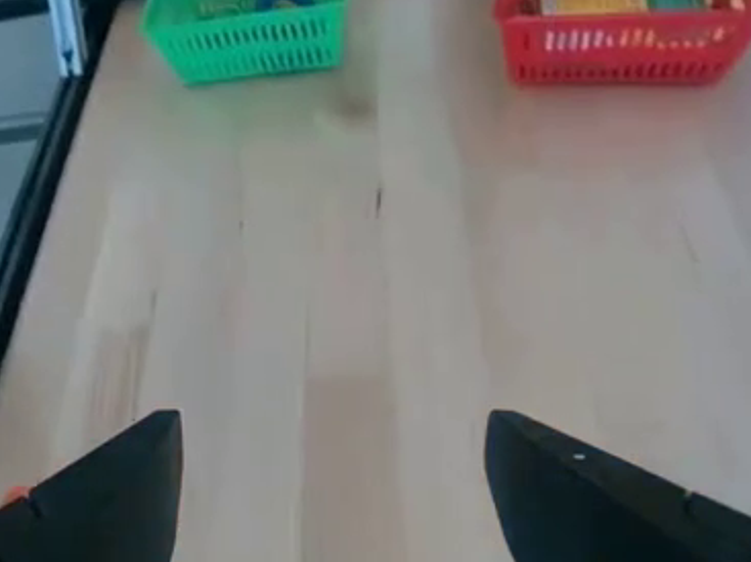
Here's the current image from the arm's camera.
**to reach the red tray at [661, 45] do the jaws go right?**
Yes

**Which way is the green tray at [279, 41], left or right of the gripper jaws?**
left

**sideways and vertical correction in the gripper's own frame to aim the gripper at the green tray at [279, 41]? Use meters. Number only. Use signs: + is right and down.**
(-0.012, -0.080)

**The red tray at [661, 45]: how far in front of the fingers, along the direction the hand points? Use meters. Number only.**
0.335

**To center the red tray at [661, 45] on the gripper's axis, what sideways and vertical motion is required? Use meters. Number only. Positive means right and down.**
(0.219, -0.075)

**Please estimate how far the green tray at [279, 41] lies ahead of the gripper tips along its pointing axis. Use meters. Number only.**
0.424

